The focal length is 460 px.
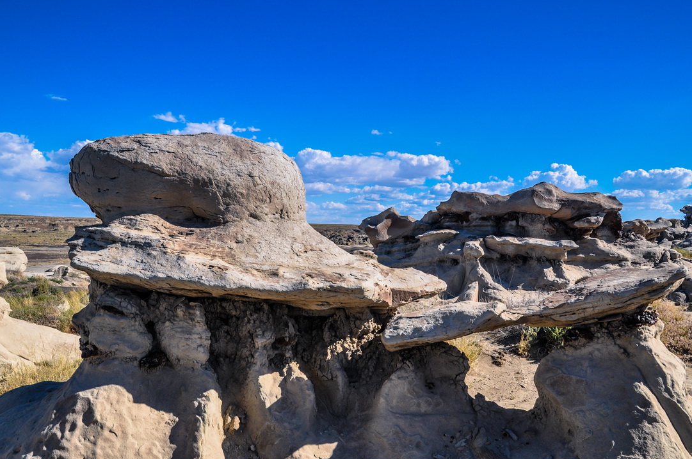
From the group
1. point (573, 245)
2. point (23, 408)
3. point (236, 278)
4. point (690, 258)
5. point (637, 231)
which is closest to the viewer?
point (236, 278)

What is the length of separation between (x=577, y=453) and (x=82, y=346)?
3170 millimetres

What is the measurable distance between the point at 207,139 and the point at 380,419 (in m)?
2.43

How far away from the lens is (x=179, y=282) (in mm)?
2747

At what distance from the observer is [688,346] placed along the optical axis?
6.03 metres

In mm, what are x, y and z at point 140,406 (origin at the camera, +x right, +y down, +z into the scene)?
(-1271, 1100, 2843)

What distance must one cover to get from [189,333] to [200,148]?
4.42 feet

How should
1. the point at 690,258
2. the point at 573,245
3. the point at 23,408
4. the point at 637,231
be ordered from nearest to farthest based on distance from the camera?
the point at 23,408, the point at 573,245, the point at 637,231, the point at 690,258

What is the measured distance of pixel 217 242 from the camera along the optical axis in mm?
3204

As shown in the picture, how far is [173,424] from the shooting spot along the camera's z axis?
2849 mm

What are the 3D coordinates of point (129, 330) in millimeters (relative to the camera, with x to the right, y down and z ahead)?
(-1388, 653, 2962)

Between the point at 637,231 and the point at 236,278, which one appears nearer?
the point at 236,278

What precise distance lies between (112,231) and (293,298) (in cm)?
123

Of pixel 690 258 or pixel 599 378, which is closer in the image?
pixel 599 378

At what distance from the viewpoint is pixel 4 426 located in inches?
123

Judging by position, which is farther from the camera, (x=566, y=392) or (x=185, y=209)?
(x=185, y=209)

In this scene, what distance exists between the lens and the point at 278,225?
3.53 metres

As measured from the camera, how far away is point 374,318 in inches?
147

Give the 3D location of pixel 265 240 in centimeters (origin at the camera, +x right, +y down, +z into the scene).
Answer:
(-57, 8, 332)

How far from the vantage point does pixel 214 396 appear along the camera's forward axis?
9.69ft

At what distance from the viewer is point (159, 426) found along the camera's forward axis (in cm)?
282

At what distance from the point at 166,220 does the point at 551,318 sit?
9.02 ft

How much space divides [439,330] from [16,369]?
4.95 m
